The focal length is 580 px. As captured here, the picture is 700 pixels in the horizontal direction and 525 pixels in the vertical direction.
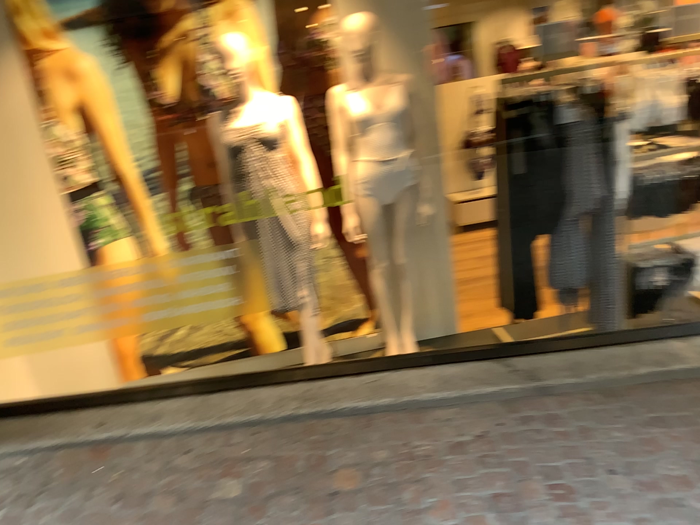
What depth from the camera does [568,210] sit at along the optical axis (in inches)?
111

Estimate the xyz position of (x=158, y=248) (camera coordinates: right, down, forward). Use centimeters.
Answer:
(-77, -6, 241)

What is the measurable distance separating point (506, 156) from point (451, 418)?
1260 millimetres

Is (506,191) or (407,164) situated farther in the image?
(407,164)

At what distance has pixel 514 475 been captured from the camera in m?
2.04

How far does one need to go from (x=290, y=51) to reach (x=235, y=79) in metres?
0.30

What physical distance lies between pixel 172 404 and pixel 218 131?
4.07 ft

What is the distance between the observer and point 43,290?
8.14 feet

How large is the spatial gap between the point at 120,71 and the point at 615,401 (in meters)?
2.70

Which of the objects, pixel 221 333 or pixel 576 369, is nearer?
pixel 576 369

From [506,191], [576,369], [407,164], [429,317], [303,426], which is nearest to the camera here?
[303,426]

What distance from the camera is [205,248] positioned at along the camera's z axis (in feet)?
8.51

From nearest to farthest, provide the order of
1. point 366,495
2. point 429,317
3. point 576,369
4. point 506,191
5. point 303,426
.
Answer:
point 366,495, point 303,426, point 576,369, point 506,191, point 429,317

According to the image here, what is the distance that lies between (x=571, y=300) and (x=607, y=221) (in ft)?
1.59

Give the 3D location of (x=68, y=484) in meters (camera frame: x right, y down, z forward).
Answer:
(-1.01, 0.81, 2.12)

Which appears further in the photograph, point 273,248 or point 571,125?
point 273,248

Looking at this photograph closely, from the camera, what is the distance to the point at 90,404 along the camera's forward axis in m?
2.48

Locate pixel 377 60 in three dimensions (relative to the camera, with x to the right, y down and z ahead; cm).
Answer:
(17, -103, 294)

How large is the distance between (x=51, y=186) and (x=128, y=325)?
38.8 inches

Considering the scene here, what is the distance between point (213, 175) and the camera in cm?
276

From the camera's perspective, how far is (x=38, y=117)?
9.29ft

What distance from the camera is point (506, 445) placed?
7.20 ft

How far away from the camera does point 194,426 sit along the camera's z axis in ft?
7.85
